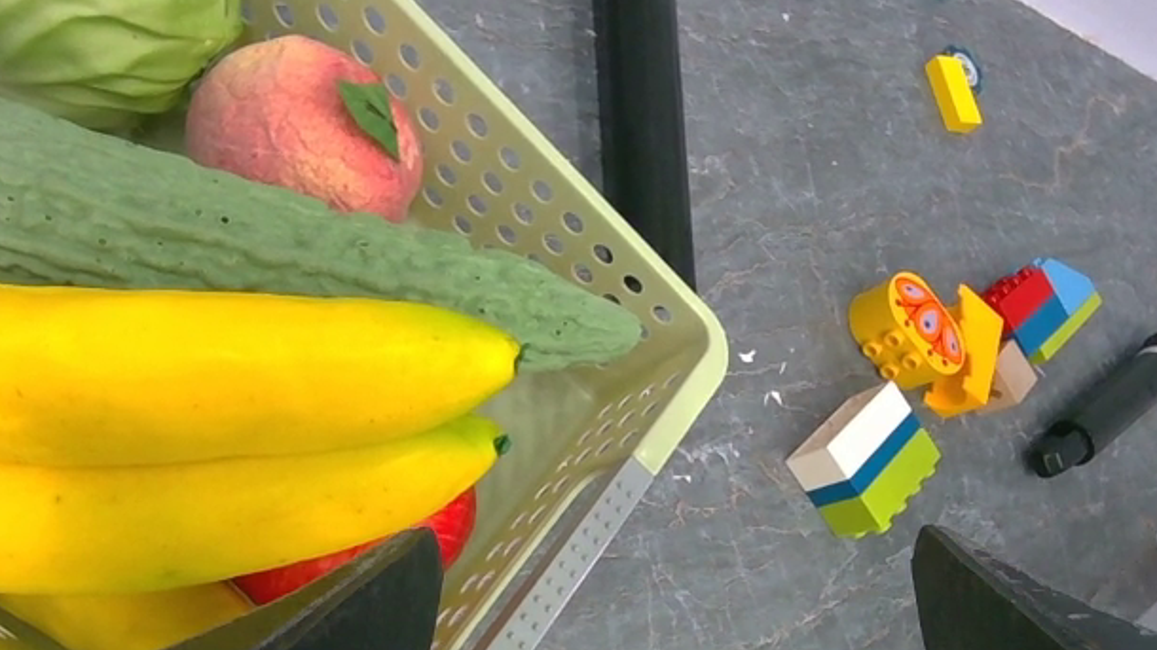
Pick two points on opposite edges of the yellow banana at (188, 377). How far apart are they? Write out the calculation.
Actual span ≈ 3.5 cm
Edges: (182, 460), (195, 292)
Apparent span = sqrt((195 - 182)^2 + (460 - 292)^2) = 169 px
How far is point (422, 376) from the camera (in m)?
0.18
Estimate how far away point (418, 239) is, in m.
0.23
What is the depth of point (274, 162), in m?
0.23
